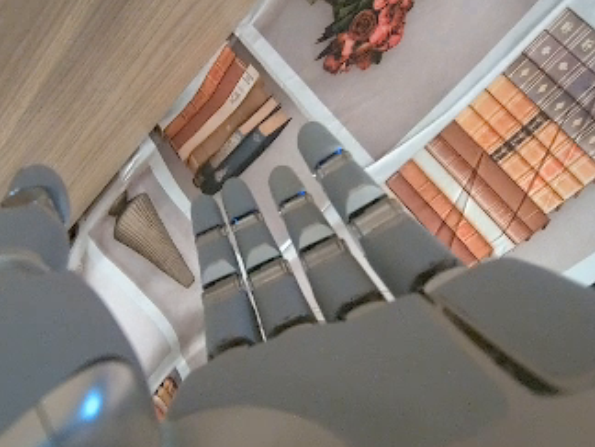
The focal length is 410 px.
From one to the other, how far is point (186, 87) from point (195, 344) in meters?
0.28

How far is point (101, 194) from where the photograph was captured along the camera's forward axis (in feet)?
1.64

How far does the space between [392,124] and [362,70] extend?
0.174ft

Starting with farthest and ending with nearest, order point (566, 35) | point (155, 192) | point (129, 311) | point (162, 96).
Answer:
point (129, 311) → point (155, 192) → point (162, 96) → point (566, 35)

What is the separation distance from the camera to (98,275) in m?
0.52

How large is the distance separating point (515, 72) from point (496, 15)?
1.73 inches

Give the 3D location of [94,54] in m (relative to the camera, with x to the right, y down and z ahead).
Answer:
(-0.167, -0.128, 0.313)

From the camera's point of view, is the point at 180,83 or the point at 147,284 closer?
the point at 180,83

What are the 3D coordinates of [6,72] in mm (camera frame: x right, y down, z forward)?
(-211, -100, 266)

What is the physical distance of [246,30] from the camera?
1.386 ft

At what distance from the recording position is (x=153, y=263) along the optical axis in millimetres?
499

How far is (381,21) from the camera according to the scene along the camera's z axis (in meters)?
0.38

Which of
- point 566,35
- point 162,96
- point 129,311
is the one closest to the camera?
point 566,35

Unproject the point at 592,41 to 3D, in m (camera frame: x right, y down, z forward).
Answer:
(0.209, -0.121, 0.335)

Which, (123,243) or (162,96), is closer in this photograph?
(162,96)

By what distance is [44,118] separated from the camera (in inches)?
12.91

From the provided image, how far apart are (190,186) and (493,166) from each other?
0.29 meters

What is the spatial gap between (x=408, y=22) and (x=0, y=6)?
1.032ft

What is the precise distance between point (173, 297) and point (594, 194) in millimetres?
423

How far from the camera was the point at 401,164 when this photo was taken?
38.9cm

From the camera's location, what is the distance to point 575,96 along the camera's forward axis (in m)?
0.34

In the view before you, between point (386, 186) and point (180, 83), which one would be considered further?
point (180, 83)

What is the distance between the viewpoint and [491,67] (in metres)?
0.36
